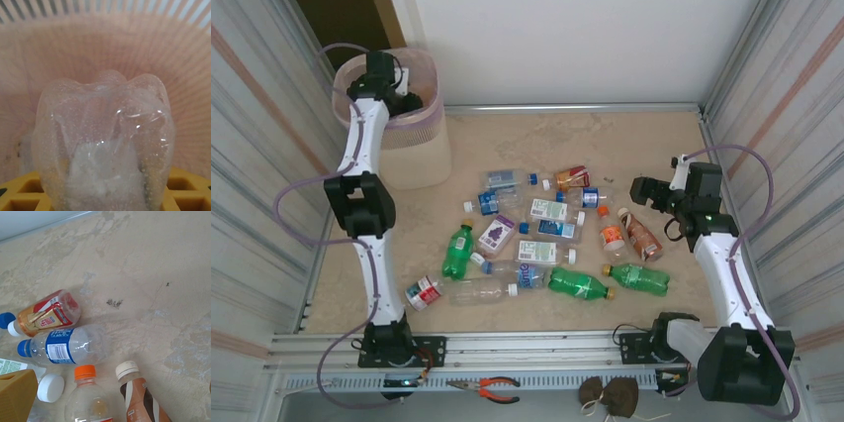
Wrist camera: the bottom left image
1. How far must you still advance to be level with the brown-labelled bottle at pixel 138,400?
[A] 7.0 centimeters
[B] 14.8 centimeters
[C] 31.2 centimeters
[A]
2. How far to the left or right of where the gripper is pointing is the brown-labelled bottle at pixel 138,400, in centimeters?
right: 1.8 centimeters
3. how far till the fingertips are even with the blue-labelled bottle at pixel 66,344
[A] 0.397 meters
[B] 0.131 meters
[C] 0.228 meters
[B]
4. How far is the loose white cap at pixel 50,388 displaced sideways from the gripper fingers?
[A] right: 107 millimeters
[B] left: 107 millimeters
[B]
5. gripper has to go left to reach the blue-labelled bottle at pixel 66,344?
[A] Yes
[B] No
[A]
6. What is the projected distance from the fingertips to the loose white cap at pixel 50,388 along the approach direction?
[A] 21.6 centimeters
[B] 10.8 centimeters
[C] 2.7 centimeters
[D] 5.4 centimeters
[B]
